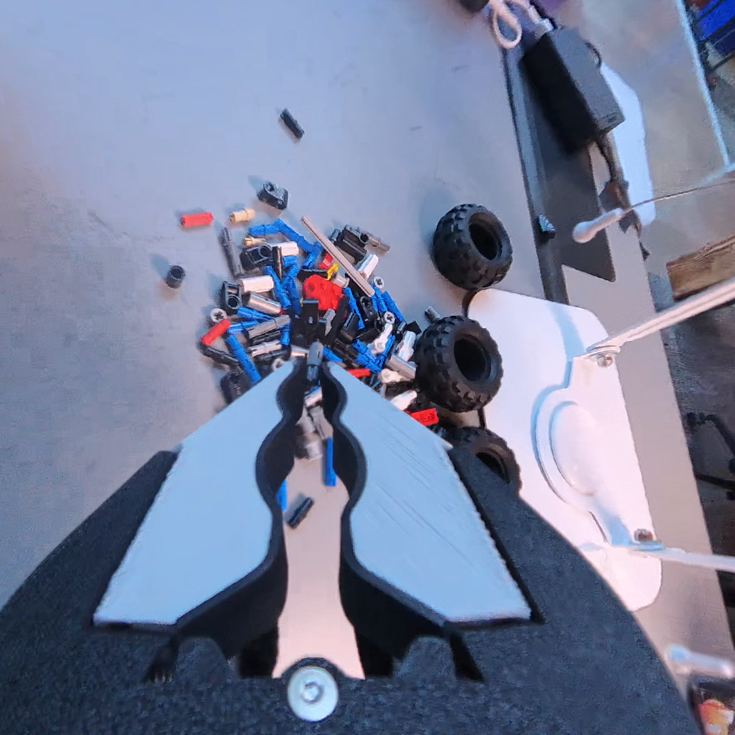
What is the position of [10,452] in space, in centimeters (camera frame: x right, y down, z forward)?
(-12.7, 3.0, 14.1)

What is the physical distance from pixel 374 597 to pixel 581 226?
40.3 centimetres

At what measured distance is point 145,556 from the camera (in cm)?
6.6

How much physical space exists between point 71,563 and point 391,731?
5.4 cm

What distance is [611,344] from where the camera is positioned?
13.42 inches

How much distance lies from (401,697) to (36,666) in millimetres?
47

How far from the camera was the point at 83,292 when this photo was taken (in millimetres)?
172

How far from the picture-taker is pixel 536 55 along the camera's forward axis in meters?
0.456

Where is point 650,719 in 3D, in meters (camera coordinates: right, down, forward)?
(0.034, 0.043, 0.054)

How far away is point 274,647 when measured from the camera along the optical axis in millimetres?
172

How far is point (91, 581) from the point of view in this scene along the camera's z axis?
61 mm

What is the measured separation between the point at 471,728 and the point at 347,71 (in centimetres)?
35.2

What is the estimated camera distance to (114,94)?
0.207 metres

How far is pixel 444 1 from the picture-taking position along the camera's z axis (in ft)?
1.347

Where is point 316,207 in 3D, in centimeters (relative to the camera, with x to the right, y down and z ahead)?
(-3.1, -8.9, 26.0)

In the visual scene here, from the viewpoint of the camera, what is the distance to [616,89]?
1.284 meters
